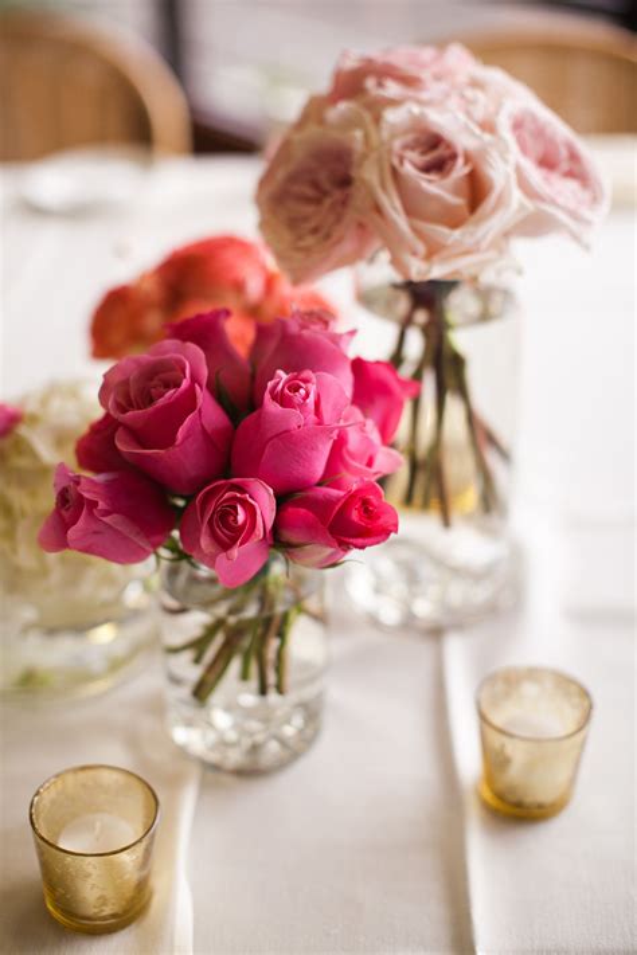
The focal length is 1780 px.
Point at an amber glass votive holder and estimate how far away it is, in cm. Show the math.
Location: (94, 846)
Edge pixels: (93, 766), (97, 934)
Apparent span = √((97 - 93)² + (934 - 766)²) = 168 px
Physical span ≈ 7.5 cm
Depth = focal length · physical span / apparent span = 1780 · 7.5 / 168 = 79.5 cm
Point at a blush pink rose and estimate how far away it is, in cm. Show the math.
Location: (441, 194)
Edge pixels: (410, 104), (469, 277)
Apparent span = √((469 - 410)² + (277 - 104)²) = 183 px
Physical span ≈ 8.6 cm
Depth = focal length · physical span / apparent span = 1780 · 8.6 / 183 = 83.7 cm
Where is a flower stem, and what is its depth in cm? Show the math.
Location: (444, 384)
Edge pixels: (425, 282), (449, 524)
Apparent span = √((449 - 425)² + (524 - 282)²) = 243 px
Physical span ≈ 12.7 cm
Depth = focal length · physical span / apparent span = 1780 · 12.7 / 243 = 93.0 cm
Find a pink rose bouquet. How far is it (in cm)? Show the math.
Location: (430, 226)
Edge pixels: (410, 504), (430, 49)
Apparent span = √((430 - 410)² + (504 - 49)²) = 455 px
Physical span ≈ 21.9 cm
Depth = focal length · physical span / apparent span = 1780 · 21.9 / 455 = 85.7 cm
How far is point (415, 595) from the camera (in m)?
0.991
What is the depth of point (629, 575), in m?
1.017
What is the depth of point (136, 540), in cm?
78.2
